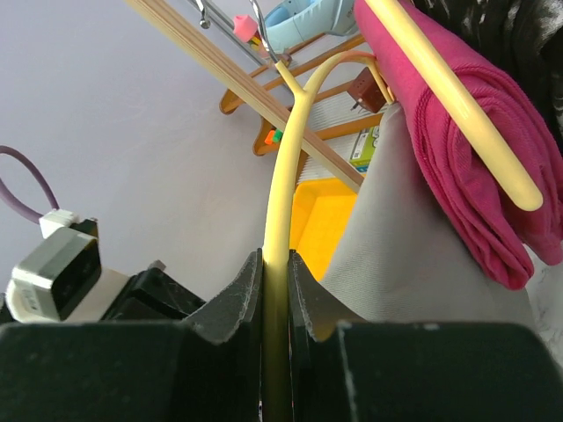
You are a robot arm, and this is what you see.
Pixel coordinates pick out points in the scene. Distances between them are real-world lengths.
distance from the spot at pixel (408, 345) to the spot at pixel (329, 219) is roughly 80.3 cm
Looking at the spot at pixel (275, 225) and the spot at pixel (107, 289), what sits nearer the lens is the spot at pixel (275, 225).
The spot at pixel (129, 394) and the spot at pixel (69, 68) sit about 91.1 cm from each other.
The distance from the camera to the spot at pixel (218, 152) is 95.5 cm.
The camera's distance to the spot at pixel (69, 68) is greater than its distance to the spot at pixel (129, 394) by 71.9 cm.
The range from the camera to the spot at pixel (329, 219) is 82.9 cm.
Seen from the camera, the spot at pixel (408, 345) lies at a depth of 3.3 cm.
The vector from the spot at pixel (218, 152) to the spot at pixel (107, 289) has a length of 75.3 cm.
